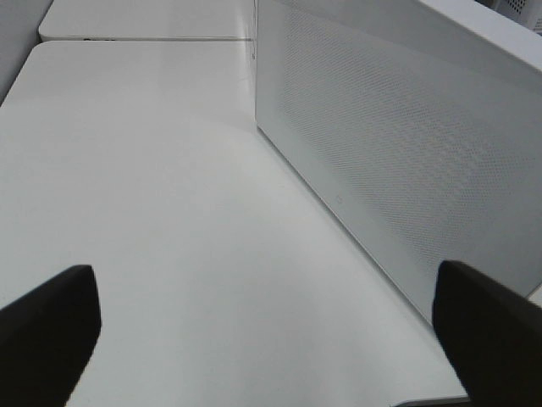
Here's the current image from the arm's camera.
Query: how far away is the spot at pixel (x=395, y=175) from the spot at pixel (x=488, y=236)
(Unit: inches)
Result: 3.3 in
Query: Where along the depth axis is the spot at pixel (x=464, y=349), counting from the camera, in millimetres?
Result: 107 mm
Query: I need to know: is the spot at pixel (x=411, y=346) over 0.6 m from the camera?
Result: no
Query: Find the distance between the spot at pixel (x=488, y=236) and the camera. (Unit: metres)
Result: 0.277 m
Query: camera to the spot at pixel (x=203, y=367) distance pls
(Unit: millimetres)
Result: 345 mm
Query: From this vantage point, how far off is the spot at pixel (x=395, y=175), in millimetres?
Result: 336 mm
